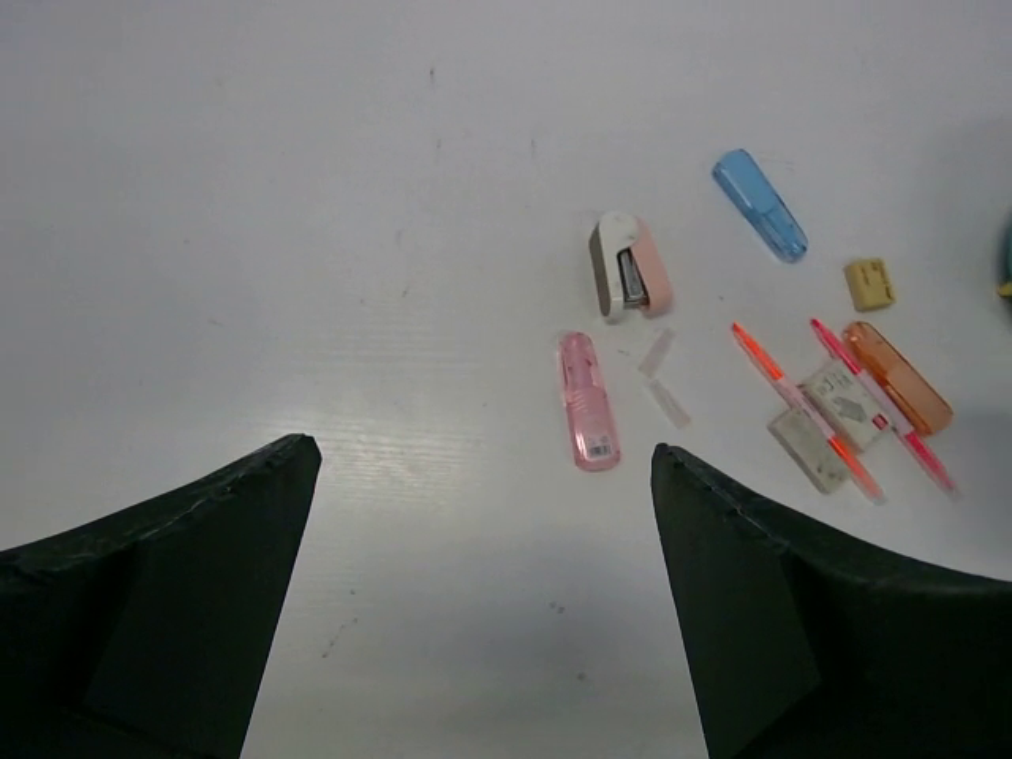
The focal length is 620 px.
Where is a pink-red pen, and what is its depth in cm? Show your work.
Location: (908, 435)
Edge pixels: (813, 318), (955, 494)
Span in pixels = sqrt((955 - 813)^2 + (494 - 318)^2) = 226 px
Real span ≈ 14.3 cm
Distance = focal length * real span / span in pixels = 620 * 14.3 / 226 = 39.2 cm
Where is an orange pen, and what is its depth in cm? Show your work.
Location: (775, 375)
Edge pixels: (732, 325), (883, 501)
Span in pixels = sqrt((883 - 732)^2 + (501 - 325)^2) = 232 px
Real span ≈ 14.5 cm
Distance = focal length * real span / span in pixels = 620 * 14.5 / 232 = 38.8 cm
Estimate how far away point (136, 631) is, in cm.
7.9
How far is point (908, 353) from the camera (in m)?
0.410
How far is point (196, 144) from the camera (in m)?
0.400
